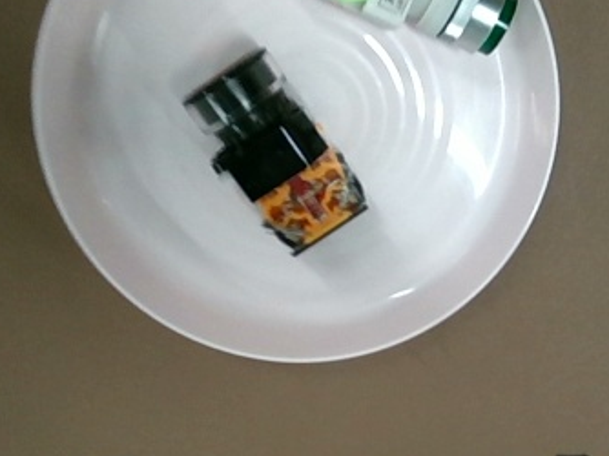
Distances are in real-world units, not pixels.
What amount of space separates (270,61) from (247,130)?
0.03 meters

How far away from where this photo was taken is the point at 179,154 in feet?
0.88

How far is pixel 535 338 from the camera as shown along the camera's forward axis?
0.954 ft

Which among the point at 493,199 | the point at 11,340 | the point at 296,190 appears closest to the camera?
the point at 296,190

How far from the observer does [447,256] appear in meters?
0.27

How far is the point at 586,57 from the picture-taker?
26.1cm

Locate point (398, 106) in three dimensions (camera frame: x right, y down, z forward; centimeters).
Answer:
(3.6, -4.6, 26.3)

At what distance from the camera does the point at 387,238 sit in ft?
0.90

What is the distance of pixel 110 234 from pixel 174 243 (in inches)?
0.91

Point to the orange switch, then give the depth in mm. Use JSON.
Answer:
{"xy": [276, 154], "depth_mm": 240}

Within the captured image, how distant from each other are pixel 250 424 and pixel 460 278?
10.7cm

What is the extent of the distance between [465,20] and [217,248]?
12.5 cm

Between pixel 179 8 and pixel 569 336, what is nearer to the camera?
pixel 179 8

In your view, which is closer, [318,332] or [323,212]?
[323,212]

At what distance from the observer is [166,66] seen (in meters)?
0.26

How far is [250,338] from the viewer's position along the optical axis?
27.7 cm

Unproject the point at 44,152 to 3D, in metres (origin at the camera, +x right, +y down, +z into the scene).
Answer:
(-0.088, -0.026, 0.252)

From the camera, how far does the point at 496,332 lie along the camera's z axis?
290 millimetres
